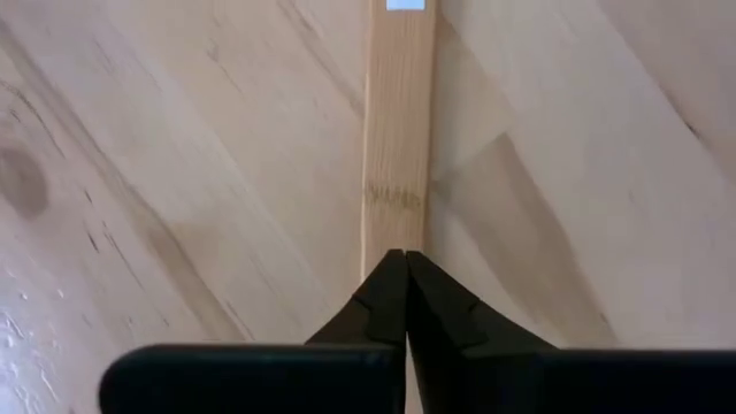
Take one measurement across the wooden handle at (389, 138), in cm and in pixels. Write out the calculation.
Real size: about 2.2 cm
Edges: (363, 137), (429, 140)
Size in pixels = sqrt((429 - 363)^2 + (140 - 137)^2) = 66 px
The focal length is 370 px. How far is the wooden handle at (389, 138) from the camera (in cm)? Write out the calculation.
Depth = focal length * real size / size in pixels = 370 * 2.2 / 66 = 12.3 cm
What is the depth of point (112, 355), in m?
0.131
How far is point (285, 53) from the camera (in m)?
0.129
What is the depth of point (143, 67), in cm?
13.0
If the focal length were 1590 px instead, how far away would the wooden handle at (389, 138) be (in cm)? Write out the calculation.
Depth = focal length * real size / size in pixels = 1590 * 2.2 / 66 = 53.0 cm
